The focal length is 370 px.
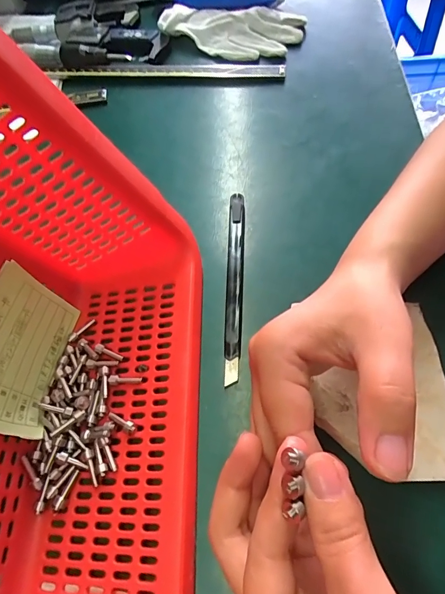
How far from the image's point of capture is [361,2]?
404mm

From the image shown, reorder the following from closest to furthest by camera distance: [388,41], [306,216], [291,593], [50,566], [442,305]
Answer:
[291,593] < [50,566] < [442,305] < [306,216] < [388,41]

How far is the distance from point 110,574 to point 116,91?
1.342 feet

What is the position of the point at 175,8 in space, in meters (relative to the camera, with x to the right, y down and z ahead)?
(-0.050, -0.310, 0.398)

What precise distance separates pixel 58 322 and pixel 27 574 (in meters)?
0.148

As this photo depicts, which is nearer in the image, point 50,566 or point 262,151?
point 50,566

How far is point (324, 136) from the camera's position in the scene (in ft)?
1.080

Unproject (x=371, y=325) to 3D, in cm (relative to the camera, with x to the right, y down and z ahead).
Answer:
(6.3, 1.2, 15.5)

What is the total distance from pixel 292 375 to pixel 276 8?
42.6 cm

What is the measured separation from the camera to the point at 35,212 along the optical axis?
225mm

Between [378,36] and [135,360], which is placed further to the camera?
[378,36]

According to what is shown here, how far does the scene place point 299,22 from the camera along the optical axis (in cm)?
39.0

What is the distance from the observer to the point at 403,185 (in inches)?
9.10

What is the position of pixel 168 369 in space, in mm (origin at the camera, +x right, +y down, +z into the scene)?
(-35, 48, 242)

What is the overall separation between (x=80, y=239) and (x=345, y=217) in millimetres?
203

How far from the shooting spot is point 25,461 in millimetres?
223

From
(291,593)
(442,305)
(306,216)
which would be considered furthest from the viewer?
(306,216)

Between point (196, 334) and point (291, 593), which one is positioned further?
point (196, 334)

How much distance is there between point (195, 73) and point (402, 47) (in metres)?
1.443

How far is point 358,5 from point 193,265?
0.365 metres

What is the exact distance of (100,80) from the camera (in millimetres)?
383

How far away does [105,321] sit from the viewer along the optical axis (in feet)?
0.891

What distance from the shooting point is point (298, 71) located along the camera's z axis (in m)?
0.378
